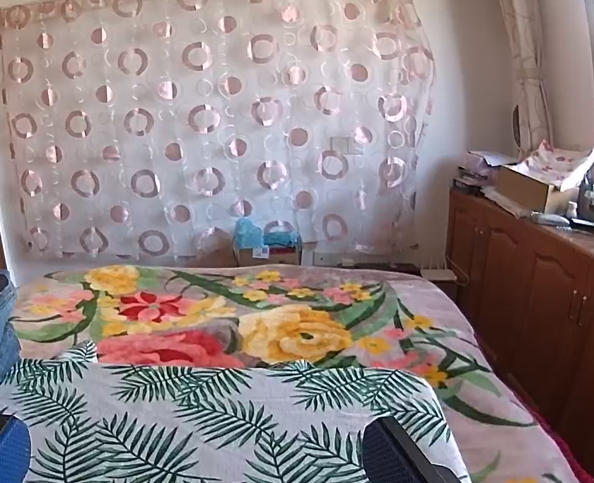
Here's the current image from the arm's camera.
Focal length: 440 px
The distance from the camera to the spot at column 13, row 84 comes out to 6.3 feet.
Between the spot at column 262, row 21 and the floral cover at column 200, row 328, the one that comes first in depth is the floral cover at column 200, row 328.
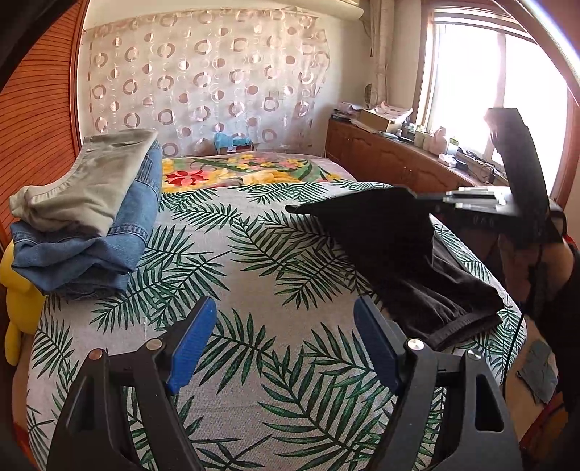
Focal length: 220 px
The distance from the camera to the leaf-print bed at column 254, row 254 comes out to 0.8 feet.
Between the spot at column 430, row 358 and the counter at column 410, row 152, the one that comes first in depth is the spot at column 430, row 358.
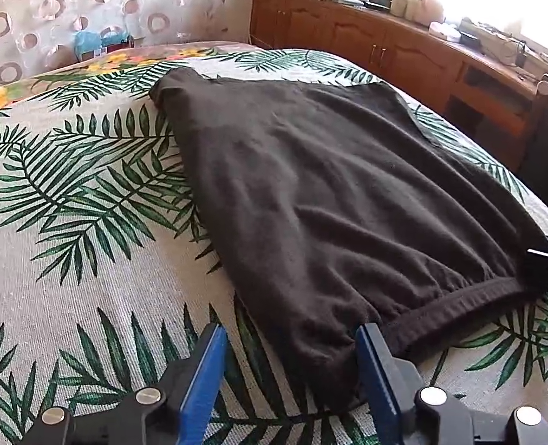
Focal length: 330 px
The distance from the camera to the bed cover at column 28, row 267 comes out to 0.4 feet.
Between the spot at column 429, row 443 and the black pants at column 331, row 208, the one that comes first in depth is the spot at column 429, row 443.
